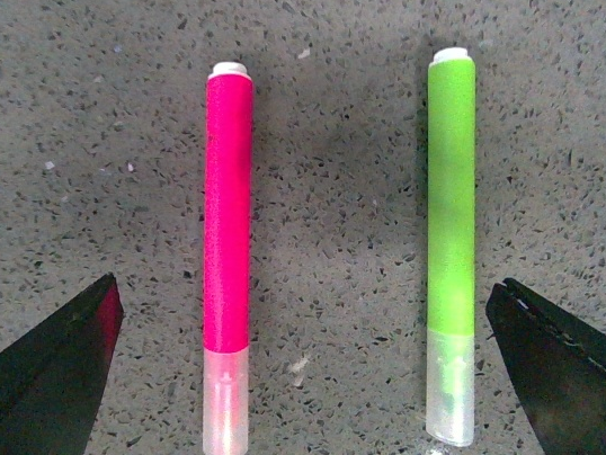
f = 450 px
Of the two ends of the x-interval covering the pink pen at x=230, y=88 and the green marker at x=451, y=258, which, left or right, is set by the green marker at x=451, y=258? right
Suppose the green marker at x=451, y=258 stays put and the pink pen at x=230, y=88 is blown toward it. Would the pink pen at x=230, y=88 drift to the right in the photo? yes
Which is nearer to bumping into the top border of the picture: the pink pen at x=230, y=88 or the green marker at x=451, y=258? the pink pen
